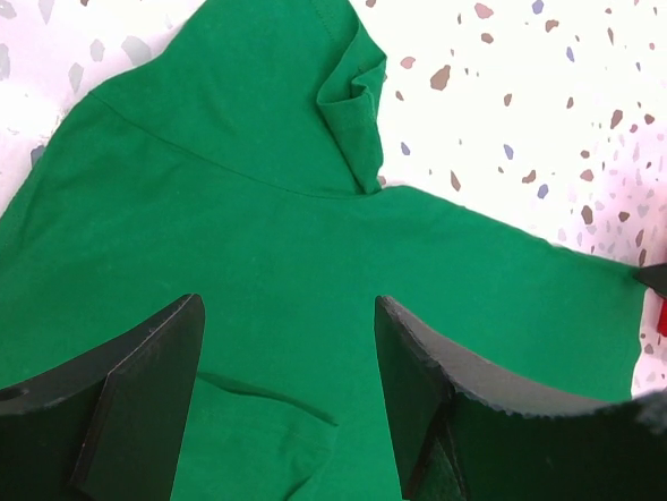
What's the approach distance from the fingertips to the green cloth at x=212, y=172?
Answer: Approximately 11.9 cm
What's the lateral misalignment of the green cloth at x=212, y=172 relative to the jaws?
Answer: Left by 4.9 cm
